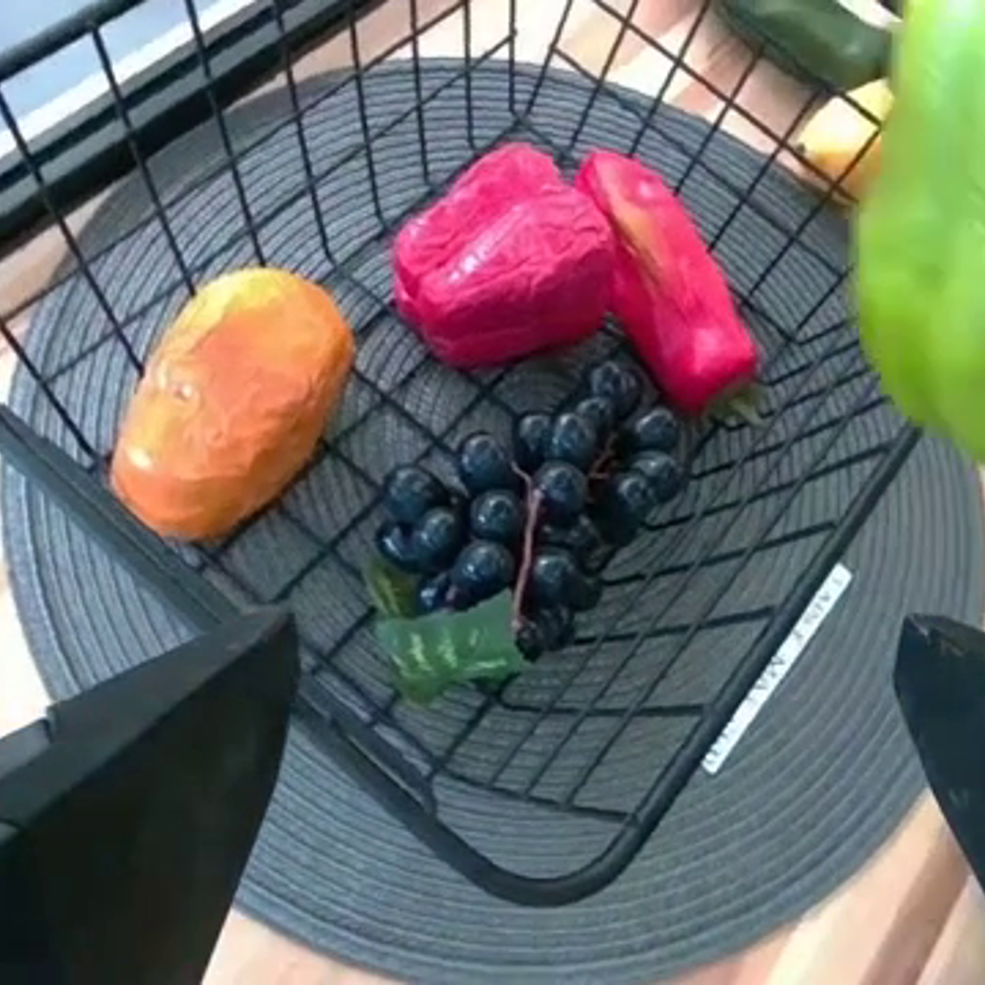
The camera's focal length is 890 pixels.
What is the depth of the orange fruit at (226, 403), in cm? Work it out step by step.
Physical size ≈ 5.4 cm
Edges: (146, 363), (314, 447)
Size in the image = √((314 - 146)² + (447 - 363)²) = 188 px
Distance from the camera = focal length · physical size / size in the image = 890 · 5.4 / 188 = 25.6 cm
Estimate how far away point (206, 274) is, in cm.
32.5
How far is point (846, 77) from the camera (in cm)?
40.9
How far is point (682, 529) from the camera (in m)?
0.328
